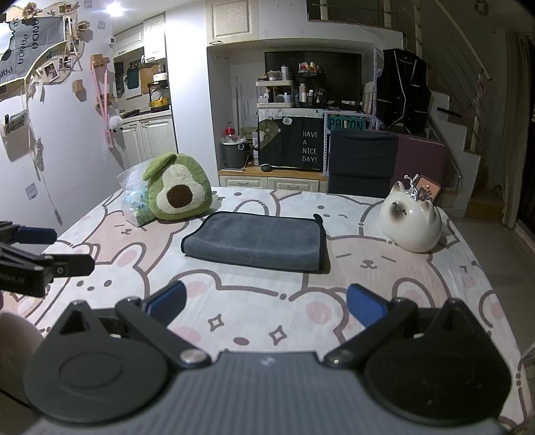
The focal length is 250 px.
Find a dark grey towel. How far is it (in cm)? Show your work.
Pixel: (244, 239)
Edge pixels: (183, 238), (325, 243)
Apparent span = √((325 - 183)² + (243 - 238)²) = 142 px
Real span ≈ 30.6 cm
Depth = focal length · real span / apparent span = 250 · 30.6 / 142 = 53.9 cm
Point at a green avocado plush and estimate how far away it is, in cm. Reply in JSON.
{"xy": [179, 184], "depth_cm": 62.8}
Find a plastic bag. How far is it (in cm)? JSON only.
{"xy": [134, 206], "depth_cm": 61.6}
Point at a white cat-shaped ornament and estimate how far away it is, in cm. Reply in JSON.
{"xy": [411, 222], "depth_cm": 48.0}
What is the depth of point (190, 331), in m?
0.36
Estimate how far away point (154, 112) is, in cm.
221.3
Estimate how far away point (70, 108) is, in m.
0.79
